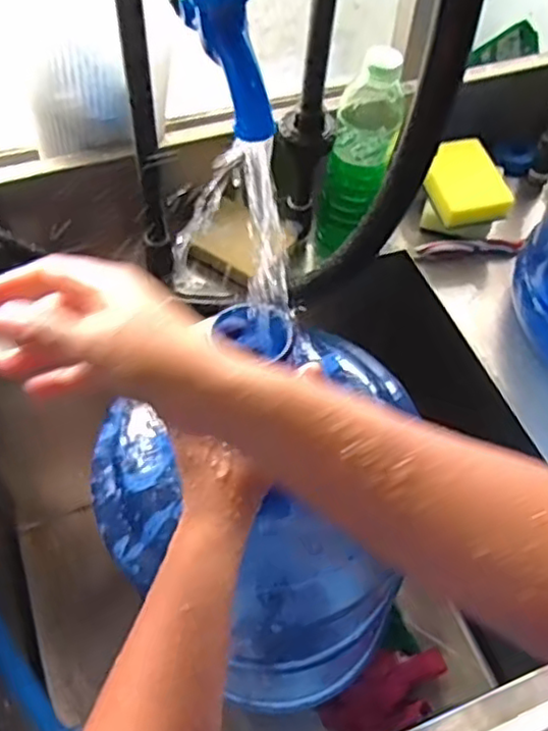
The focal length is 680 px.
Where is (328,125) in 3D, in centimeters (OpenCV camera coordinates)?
(5.0, -21.6, 62.5)

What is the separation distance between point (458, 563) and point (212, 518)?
14.4 centimetres

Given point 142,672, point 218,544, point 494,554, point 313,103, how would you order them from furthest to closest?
point 313,103 > point 218,544 > point 142,672 > point 494,554

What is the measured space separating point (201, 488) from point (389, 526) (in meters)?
0.127

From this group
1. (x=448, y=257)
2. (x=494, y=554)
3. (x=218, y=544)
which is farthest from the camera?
(x=448, y=257)

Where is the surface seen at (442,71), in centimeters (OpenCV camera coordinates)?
(8.9, -15.5, 36.6)

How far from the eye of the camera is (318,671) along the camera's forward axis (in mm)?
701

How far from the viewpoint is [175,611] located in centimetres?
35.1

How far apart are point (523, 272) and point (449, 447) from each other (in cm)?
41.3

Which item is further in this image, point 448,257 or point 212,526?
point 448,257

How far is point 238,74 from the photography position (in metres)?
0.317

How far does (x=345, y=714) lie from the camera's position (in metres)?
0.749

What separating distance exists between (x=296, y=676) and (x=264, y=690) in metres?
0.037

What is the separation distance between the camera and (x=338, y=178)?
26.26 inches

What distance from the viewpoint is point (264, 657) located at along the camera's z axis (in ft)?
2.274

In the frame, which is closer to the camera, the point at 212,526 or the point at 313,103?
the point at 212,526

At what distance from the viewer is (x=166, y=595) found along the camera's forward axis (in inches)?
14.07

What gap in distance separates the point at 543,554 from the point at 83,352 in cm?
21.8

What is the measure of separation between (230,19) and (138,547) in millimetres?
326

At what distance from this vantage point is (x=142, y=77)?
0.522m

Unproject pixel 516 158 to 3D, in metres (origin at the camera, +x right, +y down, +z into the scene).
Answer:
(0.288, -0.244, 0.814)

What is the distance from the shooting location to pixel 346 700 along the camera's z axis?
29.53 inches
